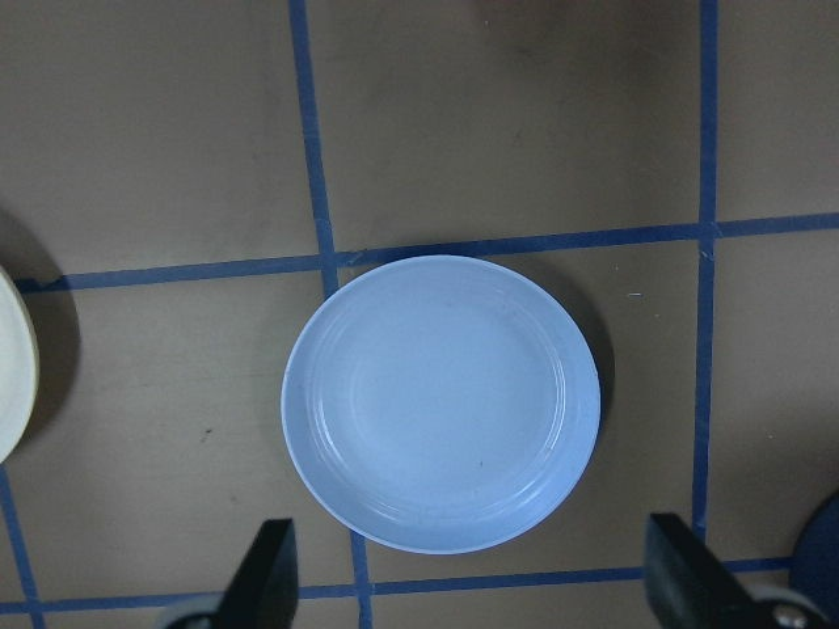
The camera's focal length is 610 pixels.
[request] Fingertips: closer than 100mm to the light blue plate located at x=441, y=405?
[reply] no
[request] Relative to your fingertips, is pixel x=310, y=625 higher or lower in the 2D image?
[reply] lower
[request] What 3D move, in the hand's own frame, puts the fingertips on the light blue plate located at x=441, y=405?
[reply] left 2mm, down 27mm, forward 244mm
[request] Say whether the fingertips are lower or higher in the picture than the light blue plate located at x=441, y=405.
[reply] lower
